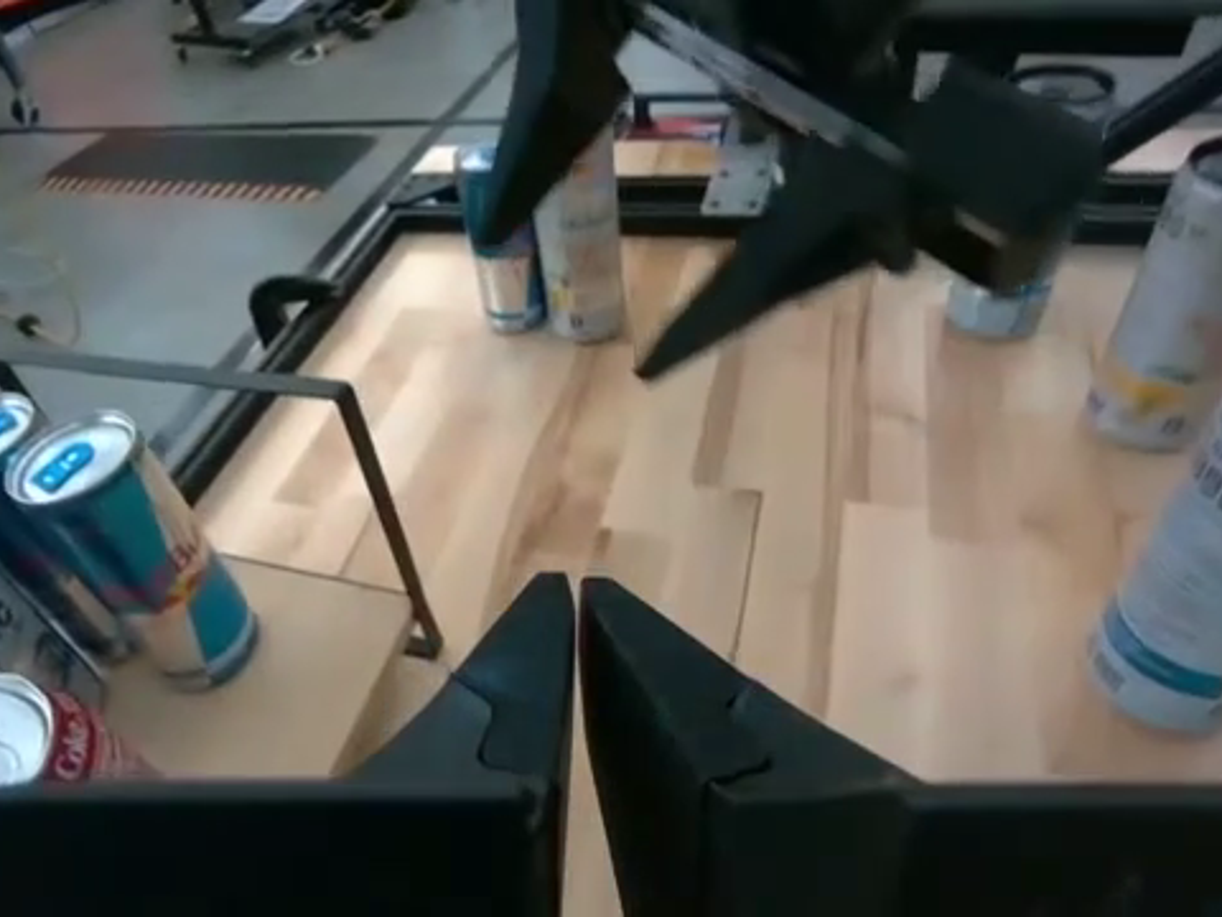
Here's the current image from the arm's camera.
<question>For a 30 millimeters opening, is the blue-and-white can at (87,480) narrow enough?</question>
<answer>No.</answer>
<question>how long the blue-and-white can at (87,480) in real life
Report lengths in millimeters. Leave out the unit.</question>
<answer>136</answer>
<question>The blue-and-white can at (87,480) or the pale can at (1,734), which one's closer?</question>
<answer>pale can</answer>
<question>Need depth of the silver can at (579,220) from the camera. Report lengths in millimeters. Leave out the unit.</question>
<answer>540</answer>
